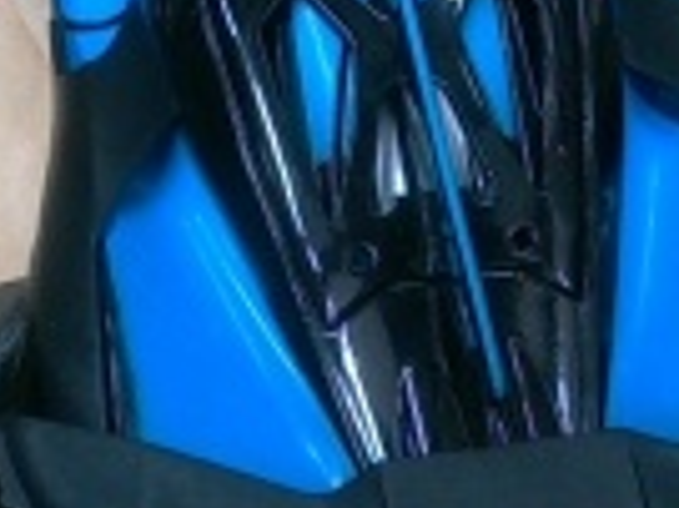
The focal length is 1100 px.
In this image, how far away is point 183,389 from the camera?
0.077m

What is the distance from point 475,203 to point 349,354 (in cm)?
1.6

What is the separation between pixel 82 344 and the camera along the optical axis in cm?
7.8

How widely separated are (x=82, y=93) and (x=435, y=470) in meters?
0.042

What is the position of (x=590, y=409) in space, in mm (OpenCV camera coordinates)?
(18, 11, 77)

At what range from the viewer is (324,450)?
7.5 centimetres

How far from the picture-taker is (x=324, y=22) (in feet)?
0.298

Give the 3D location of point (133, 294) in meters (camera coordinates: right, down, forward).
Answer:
(-0.015, 0.003, 0.080)

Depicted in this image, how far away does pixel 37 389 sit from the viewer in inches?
3.12

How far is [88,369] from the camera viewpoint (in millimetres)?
77

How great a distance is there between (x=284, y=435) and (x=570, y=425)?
0.066 feet

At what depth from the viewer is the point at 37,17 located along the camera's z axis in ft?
0.445

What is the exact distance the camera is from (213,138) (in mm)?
86

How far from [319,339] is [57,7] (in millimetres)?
38

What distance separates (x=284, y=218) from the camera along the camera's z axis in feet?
0.274

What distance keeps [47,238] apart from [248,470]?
0.080 feet

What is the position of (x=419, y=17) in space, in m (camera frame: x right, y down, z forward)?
(0.007, -0.019, 0.091)
